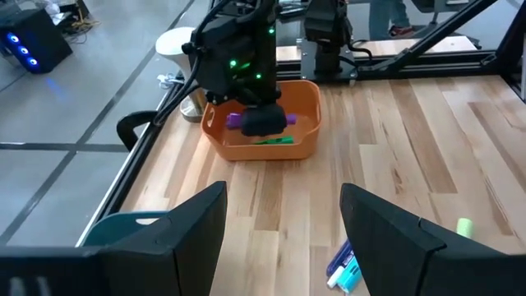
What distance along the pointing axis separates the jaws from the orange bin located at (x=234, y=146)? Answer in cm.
About 32.6cm.
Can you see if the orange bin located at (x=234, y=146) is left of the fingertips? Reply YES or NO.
YES.
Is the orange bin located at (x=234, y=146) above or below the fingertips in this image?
Above.
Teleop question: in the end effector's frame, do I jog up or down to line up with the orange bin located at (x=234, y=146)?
Down.
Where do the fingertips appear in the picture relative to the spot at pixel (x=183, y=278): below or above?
Above.
